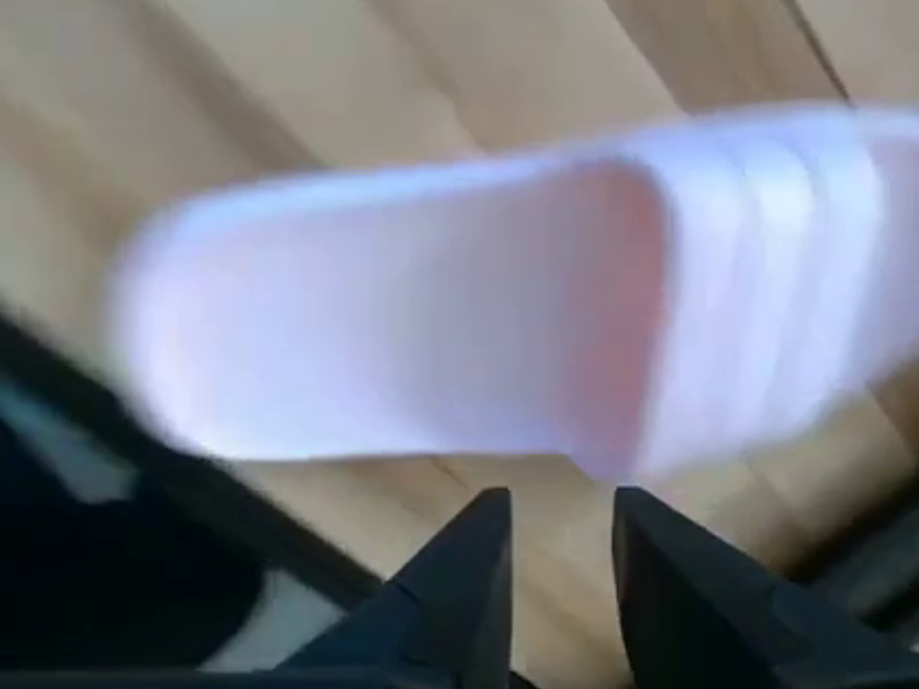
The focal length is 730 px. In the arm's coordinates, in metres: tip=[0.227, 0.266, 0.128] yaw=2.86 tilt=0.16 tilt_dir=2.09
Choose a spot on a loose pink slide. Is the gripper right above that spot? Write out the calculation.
Loose pink slide: at (558, 290)
Where the gripper would land: (491, 279)
Error right in the image ≈ 0.018 m
Error up in the image ≈ -0.002 m
Image right, in the arm's axes = (cos(yaw), sin(yaw)) = (cos(2.86), sin(2.86)) = (-0.961, 0.278)
Image up, in the arm's axes = (-sin(yaw), cos(yaw)) = (-0.278, -0.961)
Move = error right × image right + error up × image up = 0.018 × (-0.961, 0.278) + (-0.002) × (-0.278, -0.961) = (-0.017, 0.007) m
Target = tip + move = (0.227, 0.266) + (-0.017, 0.007) = (0.210, 0.273) m
Distance to move = √((-0.017)² + 0.007²) = 0.018 m
Lined up (within 0.02 m)? 0.018 < 0.02, so yes
